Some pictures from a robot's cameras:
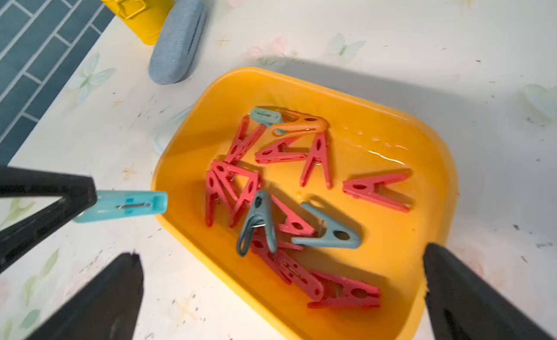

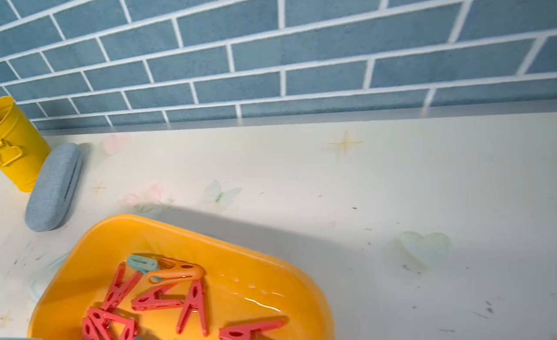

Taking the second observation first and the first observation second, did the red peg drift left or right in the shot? right
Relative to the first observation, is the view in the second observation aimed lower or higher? higher
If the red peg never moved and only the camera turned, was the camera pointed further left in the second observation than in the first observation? no
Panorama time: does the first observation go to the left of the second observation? yes
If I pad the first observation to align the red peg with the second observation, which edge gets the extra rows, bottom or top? top
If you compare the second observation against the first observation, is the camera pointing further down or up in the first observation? down
